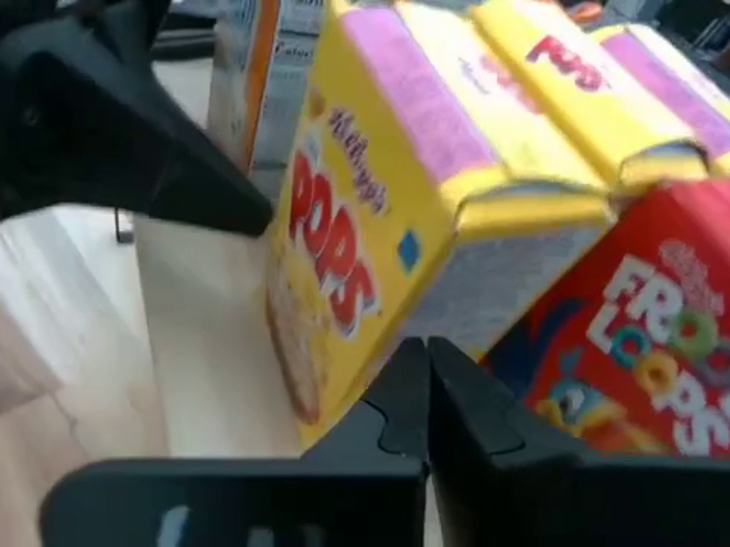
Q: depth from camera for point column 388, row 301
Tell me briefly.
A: Point column 388, row 301 has a depth from the camera of 0.109 m.
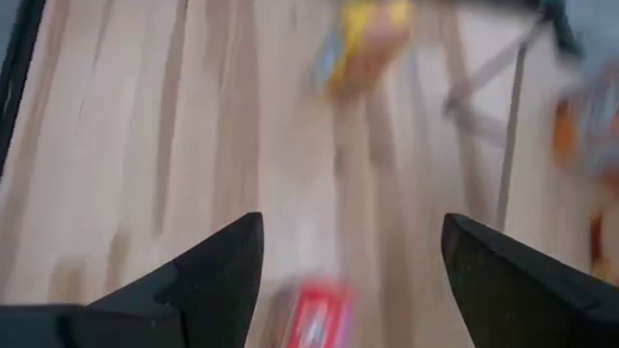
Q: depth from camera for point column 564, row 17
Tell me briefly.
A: Point column 564, row 17 has a depth from the camera of 0.633 m.
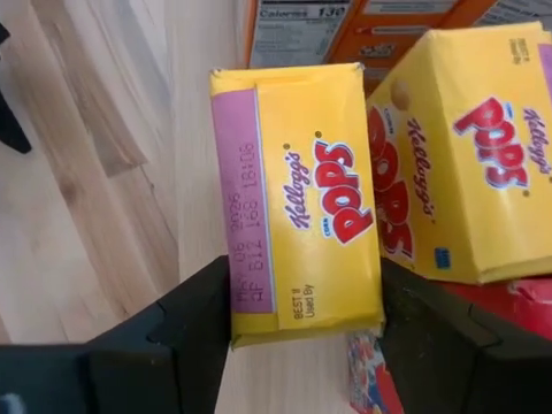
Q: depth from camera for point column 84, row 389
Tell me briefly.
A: Point column 84, row 389 has a depth from the camera of 0.033 m.
